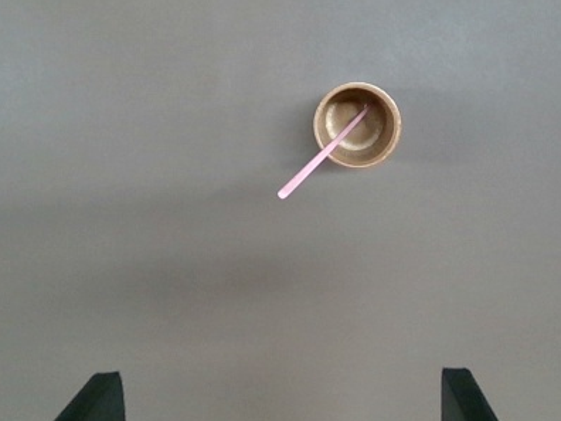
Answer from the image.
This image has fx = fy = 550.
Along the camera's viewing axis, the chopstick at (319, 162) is 23.5 in out.
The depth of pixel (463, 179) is 24.6 in.
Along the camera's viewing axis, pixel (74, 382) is 28.8 in out.
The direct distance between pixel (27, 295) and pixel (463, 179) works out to 21.8 in.
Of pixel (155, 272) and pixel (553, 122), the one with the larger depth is pixel (155, 272).
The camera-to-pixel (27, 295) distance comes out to 28.1 in.
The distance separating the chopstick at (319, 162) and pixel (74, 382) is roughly 17.0 in.
